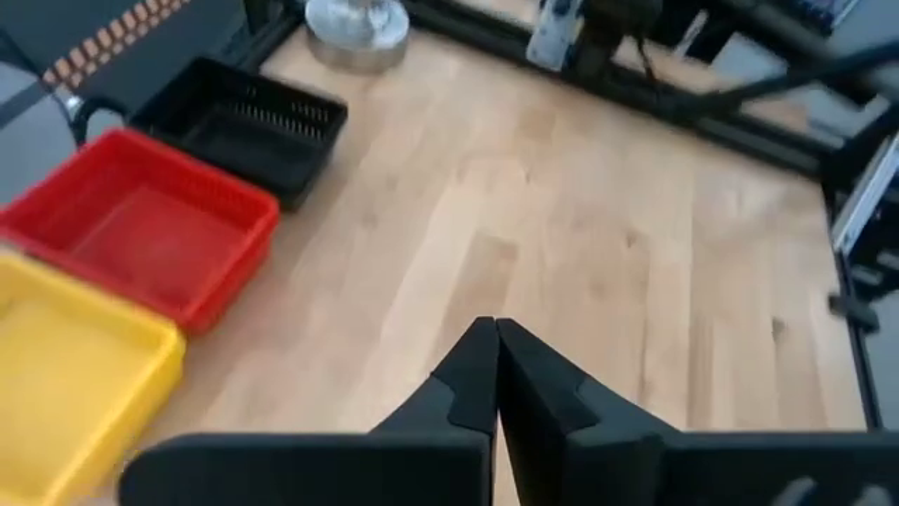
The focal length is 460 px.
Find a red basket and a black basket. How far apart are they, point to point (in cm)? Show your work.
Red basket: pixel (145, 222), depth ≈ 38.2 cm
Black basket: pixel (254, 125), depth ≈ 45.4 cm
Gap in the image plane ≈ 12.0 cm
Depth gap = 45.4 - 38.2 = 7.2 cm
Straight-line distance = √(gap in the image plane² + depth gap²) = √(12.0² + 7.2²) = 14.0 cm
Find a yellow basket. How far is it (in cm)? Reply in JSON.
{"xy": [92, 352], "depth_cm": 31.9}
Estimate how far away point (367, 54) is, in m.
0.52
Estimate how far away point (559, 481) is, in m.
0.06
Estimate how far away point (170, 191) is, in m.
0.39
